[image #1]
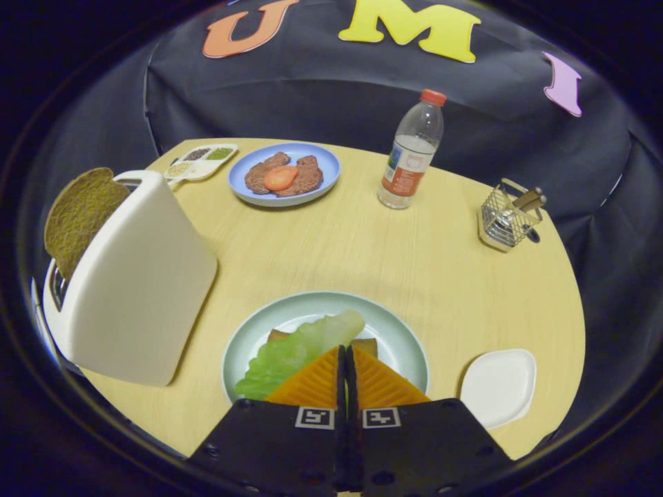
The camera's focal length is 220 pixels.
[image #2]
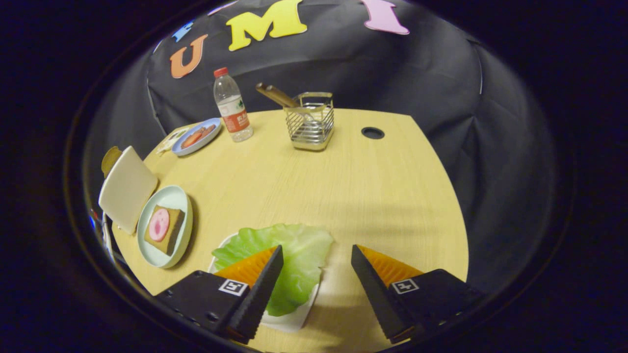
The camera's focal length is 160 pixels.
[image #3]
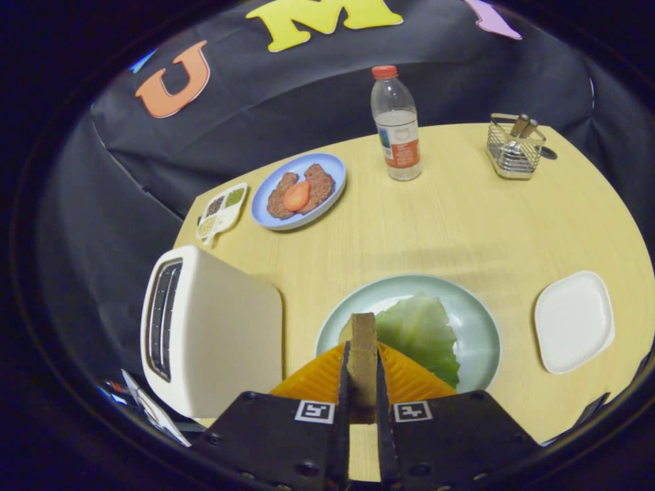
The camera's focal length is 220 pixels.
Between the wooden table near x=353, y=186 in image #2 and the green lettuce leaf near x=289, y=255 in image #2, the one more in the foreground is the green lettuce leaf.
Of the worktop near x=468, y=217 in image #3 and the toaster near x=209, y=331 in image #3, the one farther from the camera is the worktop.
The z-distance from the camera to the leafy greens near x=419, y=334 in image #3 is 19.4 cm.
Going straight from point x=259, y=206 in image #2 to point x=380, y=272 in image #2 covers 19.3 cm.
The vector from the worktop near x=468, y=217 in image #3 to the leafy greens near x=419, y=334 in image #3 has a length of 20.1 cm.
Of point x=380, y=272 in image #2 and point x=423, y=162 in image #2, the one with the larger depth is point x=423, y=162 in image #2.
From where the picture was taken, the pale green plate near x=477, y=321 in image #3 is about 18.0 cm away.
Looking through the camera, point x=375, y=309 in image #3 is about 24.2 cm away.
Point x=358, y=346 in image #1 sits 19.9 cm from the camera.
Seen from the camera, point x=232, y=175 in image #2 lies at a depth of 27.9 cm.
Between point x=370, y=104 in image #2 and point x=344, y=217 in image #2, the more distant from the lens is point x=370, y=104 in image #2.
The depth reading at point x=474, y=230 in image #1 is 34.8 cm.
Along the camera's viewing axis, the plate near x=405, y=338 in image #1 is 19.9 cm out.
